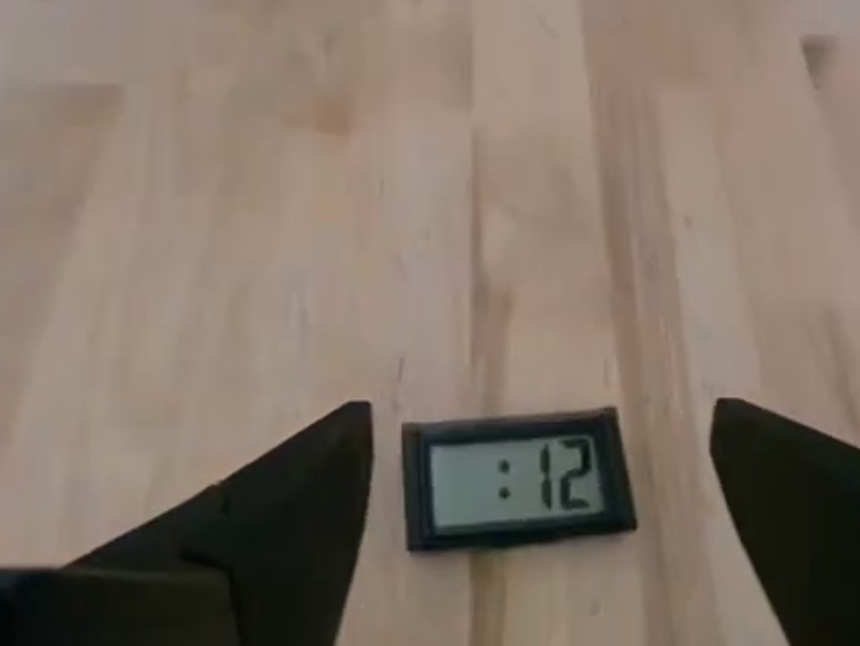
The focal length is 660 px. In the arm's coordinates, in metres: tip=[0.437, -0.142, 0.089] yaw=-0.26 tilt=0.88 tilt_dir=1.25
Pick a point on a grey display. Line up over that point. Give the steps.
Grey display: pixel (517, 481)
Spot straight below the gripper: (498, 527)
Offset right in the picture ≈ 0.006 m
Offset up in the picture ≈ 0.013 m
Picture right, in the arm's axes = (cos(yaw), sin(yaw)) = (cos(-0.26), sin(-0.26)) = (0.966, -0.257)
Picture up, in the arm's axes = (-sin(yaw), cos(yaw)) = (0.257, 0.966)
Move = offset right × picture right + offset up × picture up = 0.006 × (0.966, -0.257) + 0.013 × (0.257, 0.966) = (0.009, 0.011) m
Target = tip + move = (0.437, -0.142) + (0.009, 0.011) = (0.446, -0.131) m
Distance to move = √(0.009² + 0.011²) = 0.014 m
Lined up already (within 0.02 m)? 0.014 < 0.02, so yes
